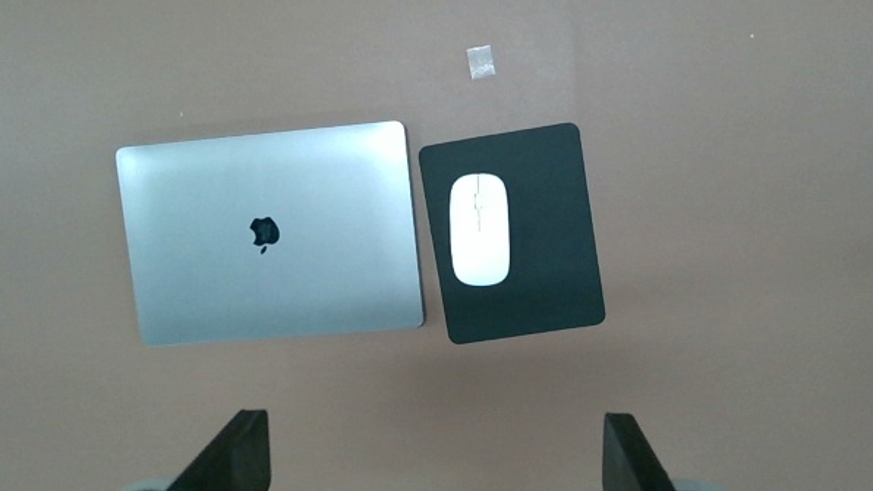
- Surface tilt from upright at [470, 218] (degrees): 85
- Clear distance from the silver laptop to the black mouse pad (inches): 0.4
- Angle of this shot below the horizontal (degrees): 79
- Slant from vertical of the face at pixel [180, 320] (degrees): 87
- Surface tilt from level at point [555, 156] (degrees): 0
